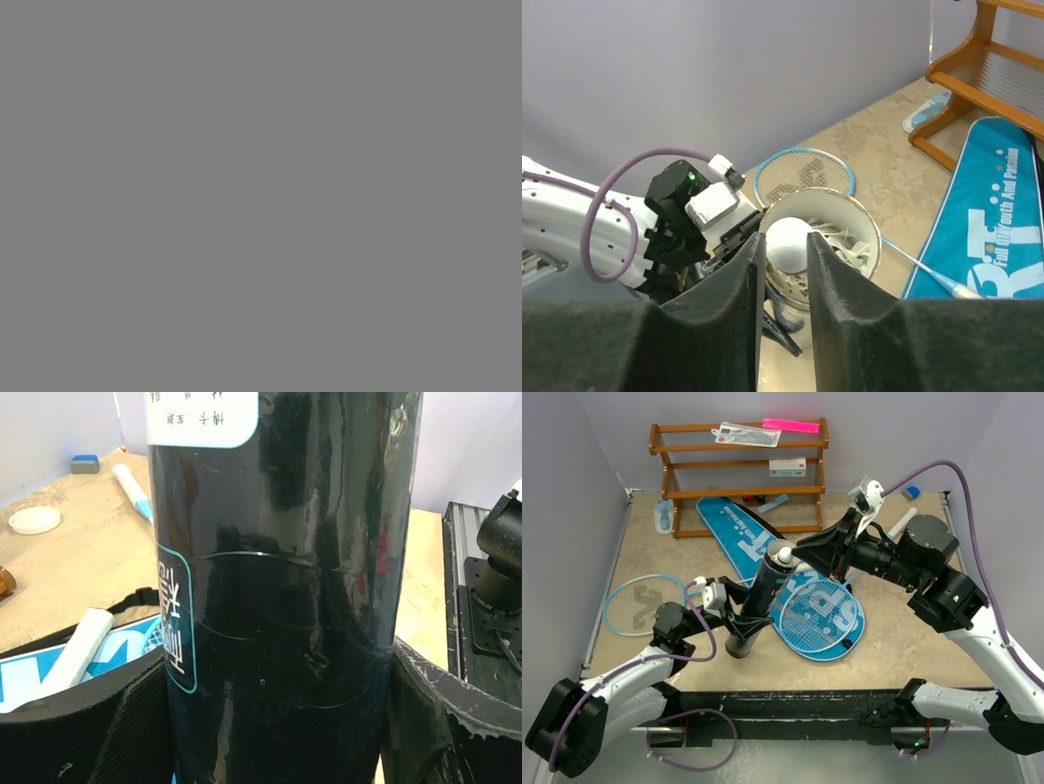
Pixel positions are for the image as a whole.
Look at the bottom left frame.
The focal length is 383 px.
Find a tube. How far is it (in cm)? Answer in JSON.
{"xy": [285, 535], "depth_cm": 7.1}
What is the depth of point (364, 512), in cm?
7.5
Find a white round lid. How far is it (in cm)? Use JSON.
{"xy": [35, 520], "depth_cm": 57.5}
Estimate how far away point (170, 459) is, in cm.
7.4
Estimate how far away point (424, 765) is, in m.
0.091
